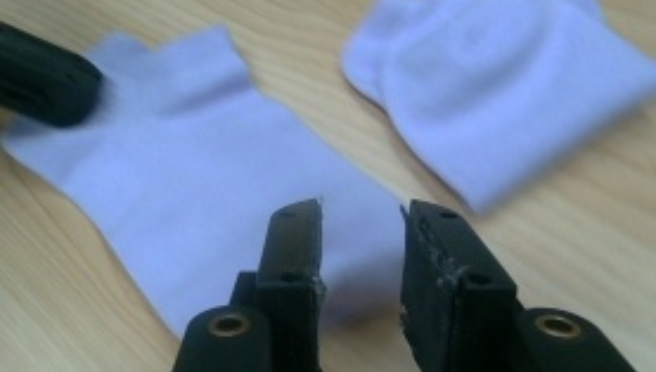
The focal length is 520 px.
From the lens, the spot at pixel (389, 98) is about 19 centimetres away.
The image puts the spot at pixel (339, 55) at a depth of 22 centimetres.
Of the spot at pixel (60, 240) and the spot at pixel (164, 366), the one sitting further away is the spot at pixel (60, 240).
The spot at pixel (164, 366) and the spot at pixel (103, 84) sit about 12 centimetres from each other.
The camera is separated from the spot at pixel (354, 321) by 15 centimetres.
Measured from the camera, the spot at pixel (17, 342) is 16 centimetres away.
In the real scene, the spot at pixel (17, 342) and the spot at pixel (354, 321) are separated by 11 centimetres, point to point.
